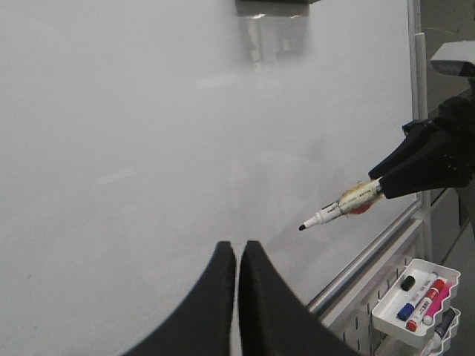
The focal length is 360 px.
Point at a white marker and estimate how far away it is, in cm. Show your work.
Position in the image: (357, 199)
Edges: (316, 224), (380, 186)
Span in the image = √((380 − 316)² + (224 − 186)²) = 74 px
Actual span ≈ 6.9 cm
Distance from the camera = focal length × actual span / span in the image = 360 × 6.9 / 74 = 33.6 cm
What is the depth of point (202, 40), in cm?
31.8
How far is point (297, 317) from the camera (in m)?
0.073
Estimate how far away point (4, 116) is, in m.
0.220
